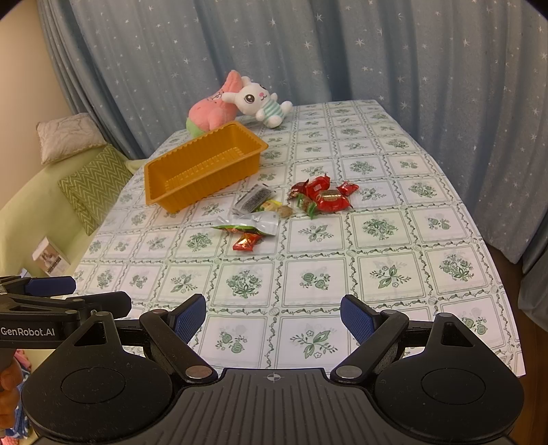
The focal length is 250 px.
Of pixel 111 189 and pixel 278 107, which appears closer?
pixel 278 107

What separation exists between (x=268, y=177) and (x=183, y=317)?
461mm

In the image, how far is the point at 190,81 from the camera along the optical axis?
95.5 cm

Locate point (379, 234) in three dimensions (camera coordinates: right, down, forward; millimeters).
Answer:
(159, -4, 362)

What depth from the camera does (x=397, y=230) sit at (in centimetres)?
35.7

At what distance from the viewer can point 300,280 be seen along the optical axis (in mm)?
340

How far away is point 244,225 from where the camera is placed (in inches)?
16.35

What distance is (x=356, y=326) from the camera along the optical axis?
10.9 cm

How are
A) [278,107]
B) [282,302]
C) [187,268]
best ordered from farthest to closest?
[278,107] > [187,268] > [282,302]

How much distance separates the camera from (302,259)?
0.363 metres

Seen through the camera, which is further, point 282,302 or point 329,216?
point 329,216

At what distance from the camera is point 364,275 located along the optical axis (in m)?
0.321

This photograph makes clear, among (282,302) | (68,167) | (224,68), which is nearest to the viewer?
(282,302)

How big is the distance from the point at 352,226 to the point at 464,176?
81.3cm

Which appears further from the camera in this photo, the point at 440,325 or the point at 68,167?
the point at 68,167

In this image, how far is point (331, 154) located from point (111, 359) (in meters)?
0.559

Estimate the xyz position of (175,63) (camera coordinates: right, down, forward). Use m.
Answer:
(-0.436, -0.774, 0.891)

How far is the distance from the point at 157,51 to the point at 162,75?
131 mm

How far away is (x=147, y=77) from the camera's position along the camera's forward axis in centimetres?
99.5

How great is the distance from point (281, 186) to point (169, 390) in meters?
0.475

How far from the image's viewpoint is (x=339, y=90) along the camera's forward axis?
2.702 feet

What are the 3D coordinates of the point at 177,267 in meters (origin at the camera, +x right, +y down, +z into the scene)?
(-0.161, 0.051, 0.408)

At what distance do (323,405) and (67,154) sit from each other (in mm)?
1647
